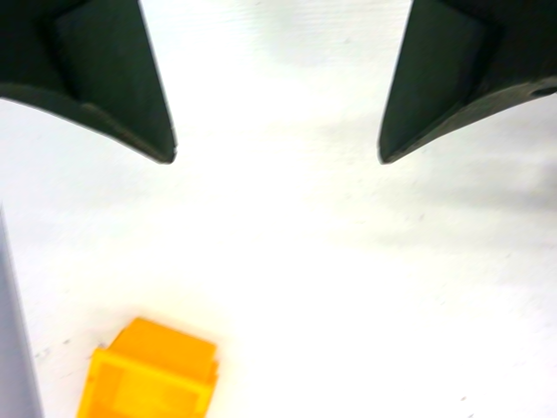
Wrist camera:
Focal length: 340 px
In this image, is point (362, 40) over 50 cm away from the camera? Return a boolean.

False

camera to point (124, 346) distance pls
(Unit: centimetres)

34.7

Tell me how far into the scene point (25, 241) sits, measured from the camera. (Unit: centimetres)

37.7

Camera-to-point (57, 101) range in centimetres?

7.9

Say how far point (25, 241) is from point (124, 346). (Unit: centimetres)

16.5

